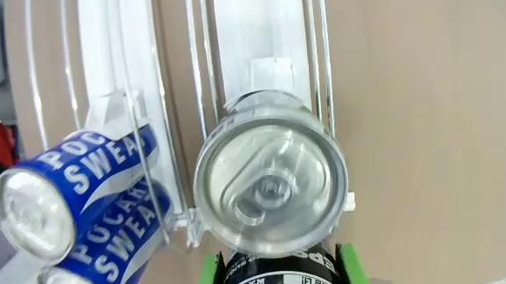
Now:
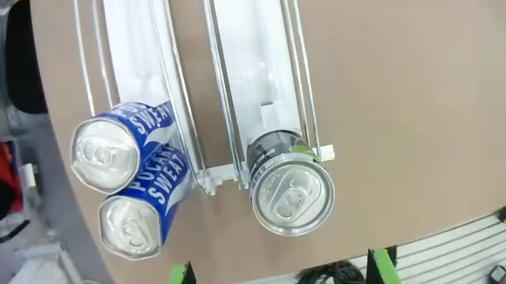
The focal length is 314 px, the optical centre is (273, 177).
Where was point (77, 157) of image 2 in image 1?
[5, 215]
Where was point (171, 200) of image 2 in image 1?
[130, 269]
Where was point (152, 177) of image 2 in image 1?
[106, 236]
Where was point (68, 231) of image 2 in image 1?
hidden
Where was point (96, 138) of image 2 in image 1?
[22, 194]
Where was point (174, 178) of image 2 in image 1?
[141, 232]
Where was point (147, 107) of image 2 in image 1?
[105, 141]
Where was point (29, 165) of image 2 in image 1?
hidden
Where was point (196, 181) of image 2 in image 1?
[177, 225]
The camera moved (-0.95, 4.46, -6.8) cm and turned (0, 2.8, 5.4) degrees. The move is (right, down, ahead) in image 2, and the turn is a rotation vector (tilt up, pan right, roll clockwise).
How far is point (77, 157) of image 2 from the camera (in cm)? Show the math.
In image 1: (5, 215)
Lens distortion: too large to triangulate
Depth by eye ≈ 18.0 cm
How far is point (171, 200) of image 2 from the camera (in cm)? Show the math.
In image 1: (130, 269)
Lens distortion: too large to triangulate
Depth by eye ≈ 23.3 cm
